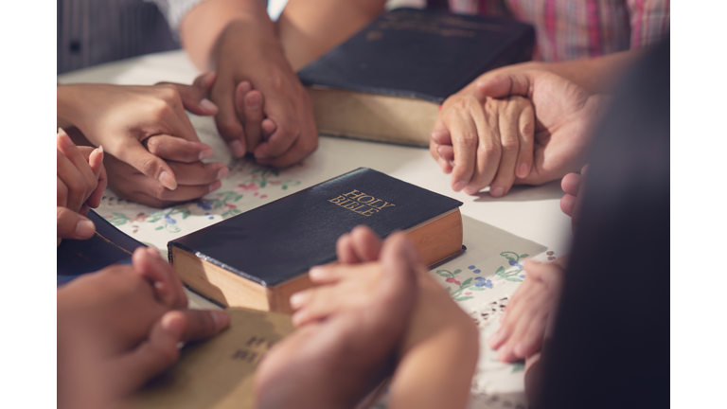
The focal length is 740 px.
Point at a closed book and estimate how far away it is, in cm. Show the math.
Position in the image: (310, 236)
Edge pixels: (177, 270), (458, 202)
Apparent size = sqrt((458 - 177)**2 + (270 - 202)**2) = 289 px
Real size ~ 19.0 cm
Depth = focal length * real size / apparent size = 740 * 19.0 / 289 = 48.7 cm
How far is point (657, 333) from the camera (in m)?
0.341
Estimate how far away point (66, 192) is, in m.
0.476
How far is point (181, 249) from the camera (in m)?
0.477
